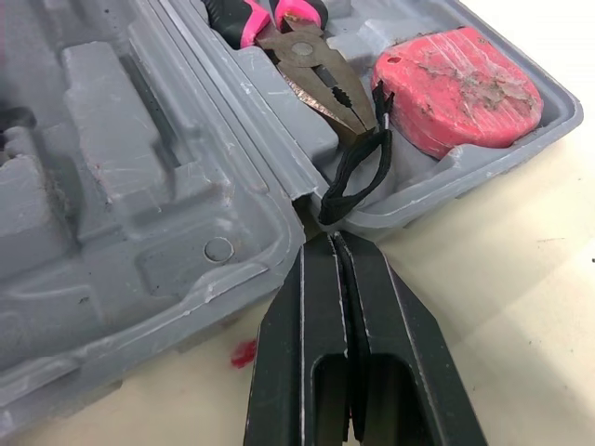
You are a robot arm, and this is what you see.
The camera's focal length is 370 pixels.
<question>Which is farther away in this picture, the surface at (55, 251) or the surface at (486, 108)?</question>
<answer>Of the surface at (55, 251) and the surface at (486, 108), the more remote from the camera is the surface at (486, 108).</answer>
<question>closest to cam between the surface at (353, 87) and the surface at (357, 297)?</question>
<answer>Of the surface at (353, 87) and the surface at (357, 297), the camera is closer to the surface at (357, 297).</answer>
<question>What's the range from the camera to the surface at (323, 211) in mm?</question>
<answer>The range from the camera to the surface at (323, 211) is 92mm.</answer>
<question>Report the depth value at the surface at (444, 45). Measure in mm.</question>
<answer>In this image, the depth of the surface at (444, 45) is roughly 141mm.</answer>
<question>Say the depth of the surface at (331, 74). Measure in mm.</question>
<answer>Looking through the camera, the surface at (331, 74) is about 128mm away.</answer>
